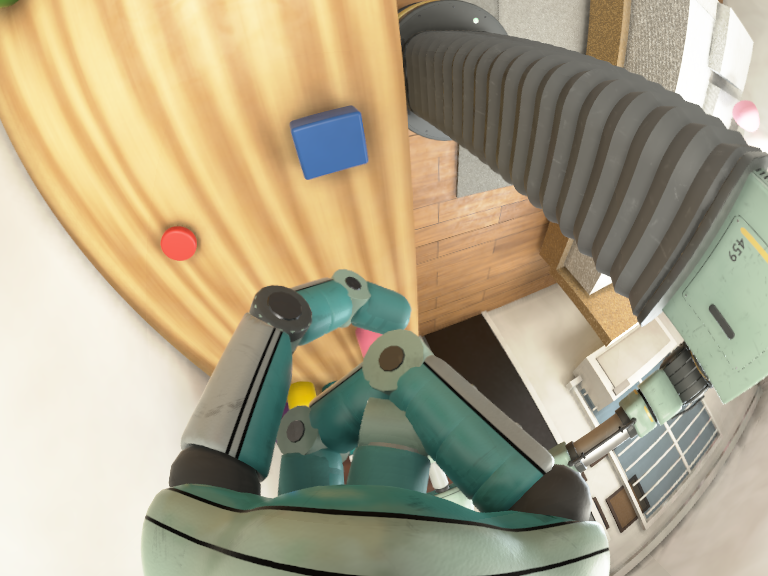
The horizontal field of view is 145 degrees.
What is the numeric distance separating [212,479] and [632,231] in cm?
46.8

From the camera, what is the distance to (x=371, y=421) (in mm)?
64

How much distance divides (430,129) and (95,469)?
47.88 inches

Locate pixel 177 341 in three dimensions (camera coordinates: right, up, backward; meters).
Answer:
(-0.360, -0.093, -0.439)

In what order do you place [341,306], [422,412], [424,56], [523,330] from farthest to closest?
[523,330] → [424,56] → [341,306] → [422,412]

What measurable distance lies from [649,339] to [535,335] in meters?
1.107

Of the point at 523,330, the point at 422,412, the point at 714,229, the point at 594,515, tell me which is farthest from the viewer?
the point at 523,330

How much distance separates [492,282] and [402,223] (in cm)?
209.8

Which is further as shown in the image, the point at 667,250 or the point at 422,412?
the point at 667,250

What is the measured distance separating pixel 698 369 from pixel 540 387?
2.139 metres

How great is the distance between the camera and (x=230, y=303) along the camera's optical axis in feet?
1.390

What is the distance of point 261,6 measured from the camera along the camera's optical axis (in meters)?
0.173

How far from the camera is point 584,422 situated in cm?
189.4

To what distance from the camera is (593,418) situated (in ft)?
6.069

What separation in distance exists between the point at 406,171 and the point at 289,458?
35.6 cm

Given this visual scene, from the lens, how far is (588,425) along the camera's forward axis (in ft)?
6.136

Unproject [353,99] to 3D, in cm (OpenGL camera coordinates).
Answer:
(-3.2, 19.8, -27.5)

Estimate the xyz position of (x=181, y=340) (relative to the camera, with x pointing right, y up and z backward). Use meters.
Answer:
(-0.352, -0.091, -0.441)

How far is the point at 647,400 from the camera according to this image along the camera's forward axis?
36.3 cm

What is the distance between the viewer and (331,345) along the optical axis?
59.3cm

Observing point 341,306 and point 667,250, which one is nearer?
point 341,306

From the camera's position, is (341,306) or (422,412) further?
(341,306)

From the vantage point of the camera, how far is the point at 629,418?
0.382 metres
